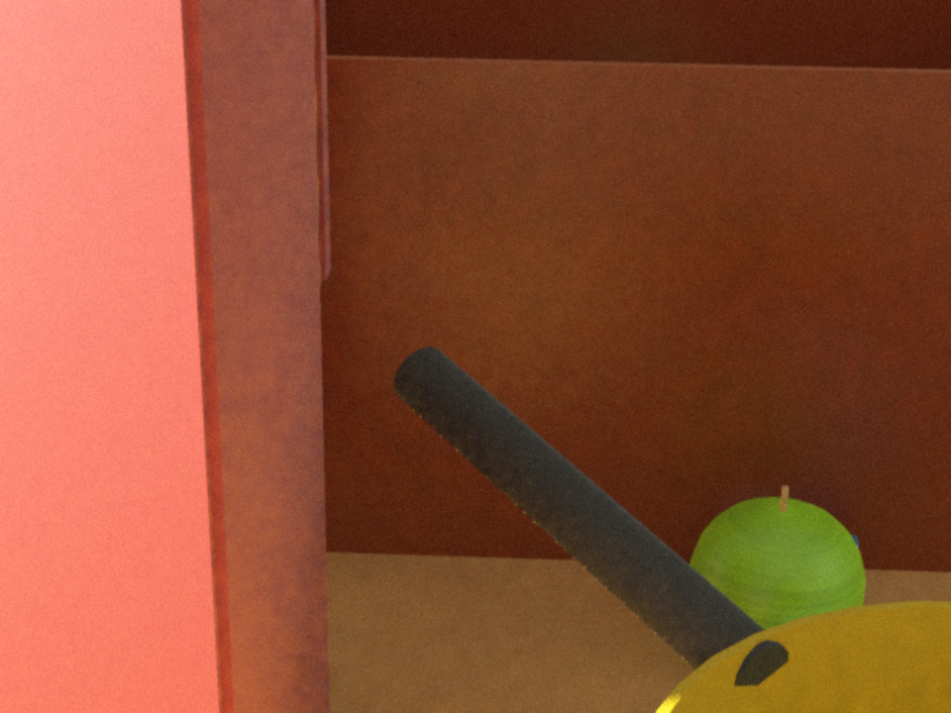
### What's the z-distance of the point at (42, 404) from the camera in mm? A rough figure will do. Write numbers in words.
Three hundred ninety-three millimetres.

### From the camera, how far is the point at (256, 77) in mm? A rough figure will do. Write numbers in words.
Four hundred twenty-three millimetres.

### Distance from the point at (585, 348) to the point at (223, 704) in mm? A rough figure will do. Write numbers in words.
Three hundred four millimetres.

